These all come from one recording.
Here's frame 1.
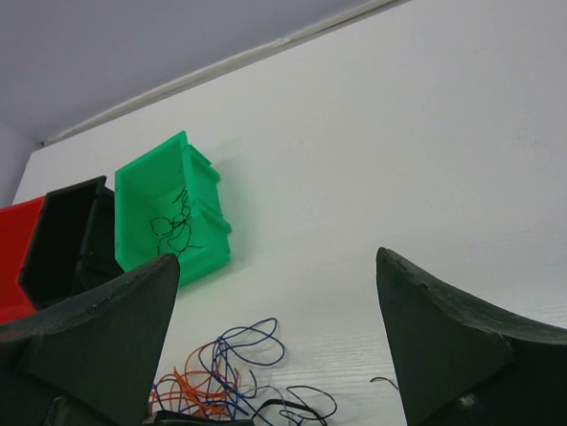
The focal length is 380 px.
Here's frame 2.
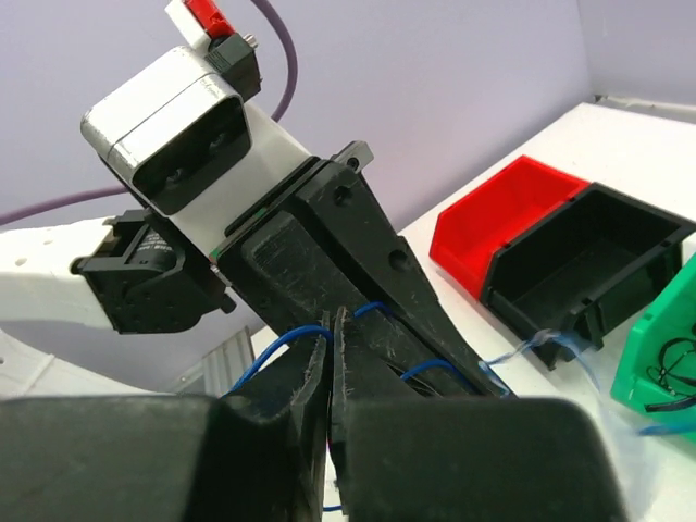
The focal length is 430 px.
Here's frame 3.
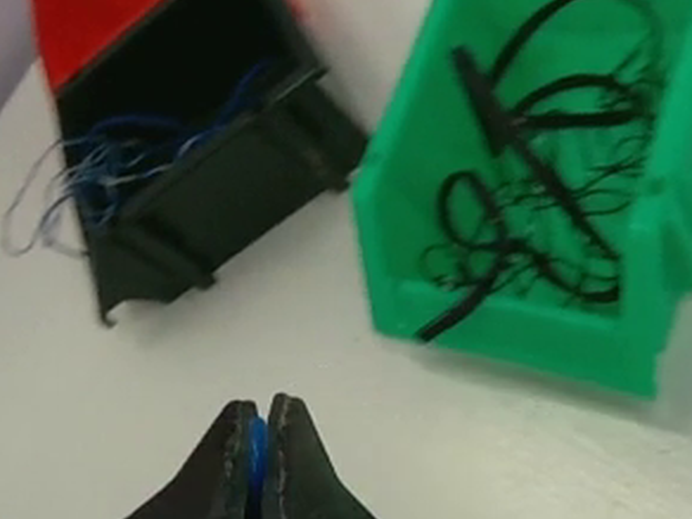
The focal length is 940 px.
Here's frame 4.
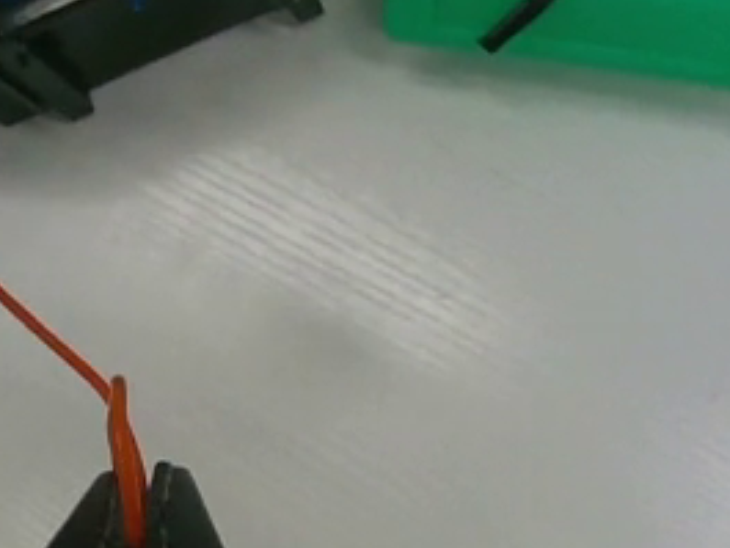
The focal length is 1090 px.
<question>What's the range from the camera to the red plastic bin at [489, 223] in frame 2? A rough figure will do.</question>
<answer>About 23 inches.</answer>
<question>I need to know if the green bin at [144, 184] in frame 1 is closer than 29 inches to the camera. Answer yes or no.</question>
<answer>Yes.</answer>
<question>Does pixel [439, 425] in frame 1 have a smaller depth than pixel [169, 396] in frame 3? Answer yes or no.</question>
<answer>Yes.</answer>
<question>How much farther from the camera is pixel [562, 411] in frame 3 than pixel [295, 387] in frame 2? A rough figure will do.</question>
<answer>11 inches.</answer>
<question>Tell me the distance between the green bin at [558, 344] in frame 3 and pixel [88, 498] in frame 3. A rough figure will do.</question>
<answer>About 10 inches.</answer>
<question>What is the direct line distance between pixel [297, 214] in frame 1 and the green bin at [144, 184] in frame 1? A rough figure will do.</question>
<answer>About 9 inches.</answer>
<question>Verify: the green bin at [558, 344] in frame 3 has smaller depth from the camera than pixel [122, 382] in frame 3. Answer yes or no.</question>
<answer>Yes.</answer>
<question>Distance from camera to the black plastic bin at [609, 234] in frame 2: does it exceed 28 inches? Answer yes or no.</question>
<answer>No.</answer>
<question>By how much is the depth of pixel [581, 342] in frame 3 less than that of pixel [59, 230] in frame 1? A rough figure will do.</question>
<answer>9 inches.</answer>
